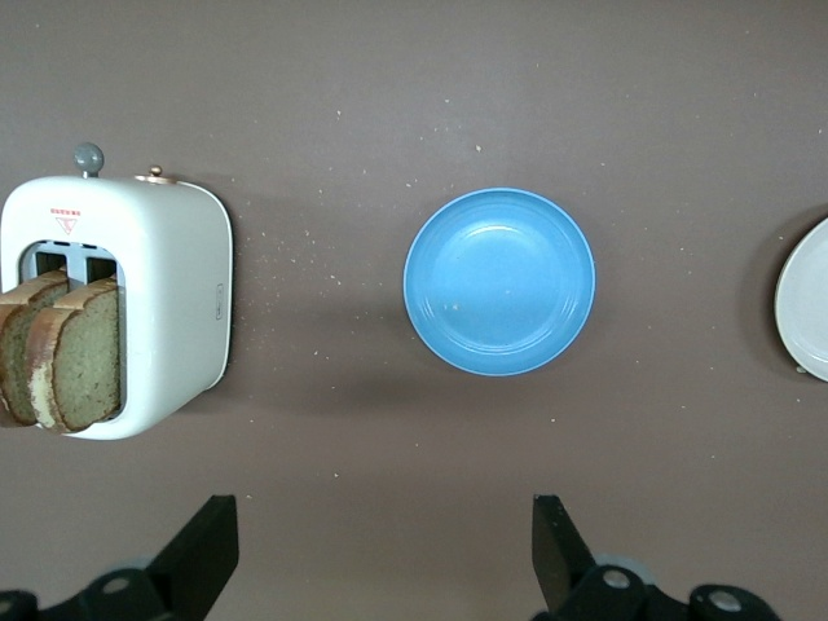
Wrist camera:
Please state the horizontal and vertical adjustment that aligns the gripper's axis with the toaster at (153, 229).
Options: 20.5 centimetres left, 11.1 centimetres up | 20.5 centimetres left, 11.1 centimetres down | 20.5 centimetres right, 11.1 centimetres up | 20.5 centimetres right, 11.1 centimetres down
20.5 centimetres left, 11.1 centimetres up

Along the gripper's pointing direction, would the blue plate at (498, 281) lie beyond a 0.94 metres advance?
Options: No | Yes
No

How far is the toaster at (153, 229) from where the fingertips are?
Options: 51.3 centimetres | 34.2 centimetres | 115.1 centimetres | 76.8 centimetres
34.2 centimetres

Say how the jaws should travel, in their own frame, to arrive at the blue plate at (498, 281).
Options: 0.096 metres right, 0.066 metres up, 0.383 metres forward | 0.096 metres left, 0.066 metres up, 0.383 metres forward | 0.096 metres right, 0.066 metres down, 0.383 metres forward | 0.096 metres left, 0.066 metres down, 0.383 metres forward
0.096 metres right, 0.066 metres up, 0.383 metres forward

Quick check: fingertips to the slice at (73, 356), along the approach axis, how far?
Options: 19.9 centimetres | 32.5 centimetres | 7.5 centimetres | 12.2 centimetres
19.9 centimetres

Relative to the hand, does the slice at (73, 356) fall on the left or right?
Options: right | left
left

